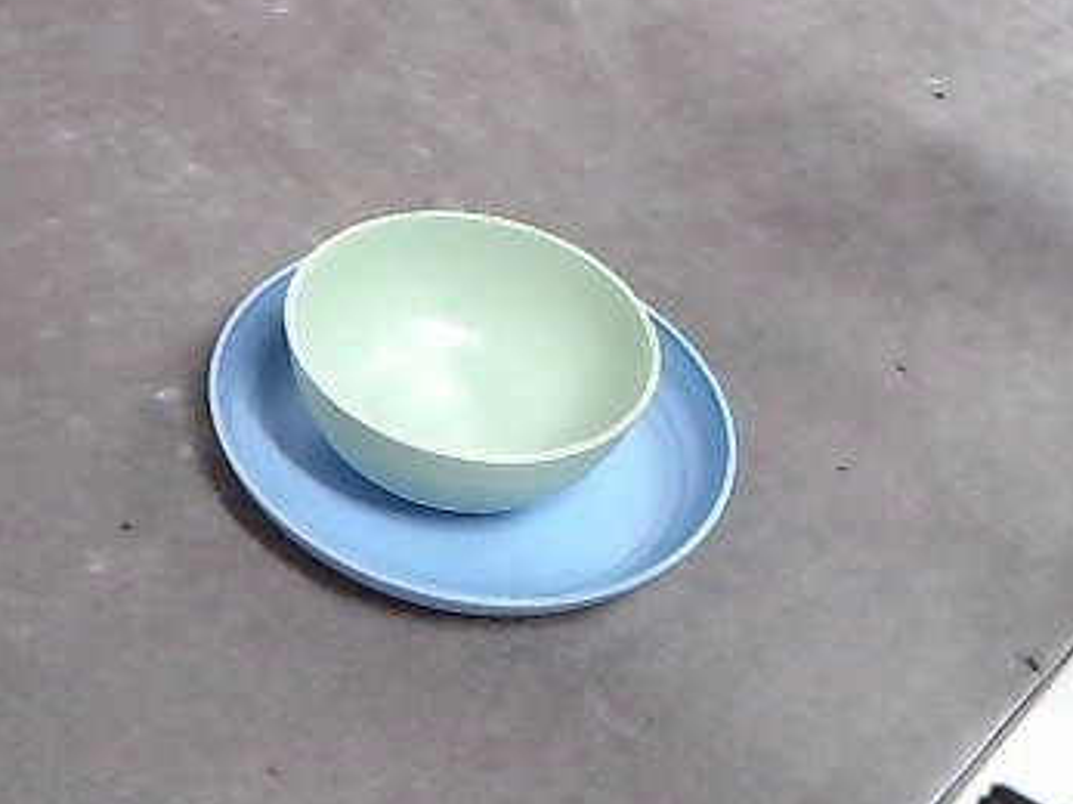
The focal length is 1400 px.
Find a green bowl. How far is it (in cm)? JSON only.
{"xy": [474, 357], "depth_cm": 56.3}
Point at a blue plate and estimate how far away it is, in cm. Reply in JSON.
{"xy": [626, 524], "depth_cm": 51.6}
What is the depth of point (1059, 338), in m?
0.657
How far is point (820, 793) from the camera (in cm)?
45.8
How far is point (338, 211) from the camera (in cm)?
63.6
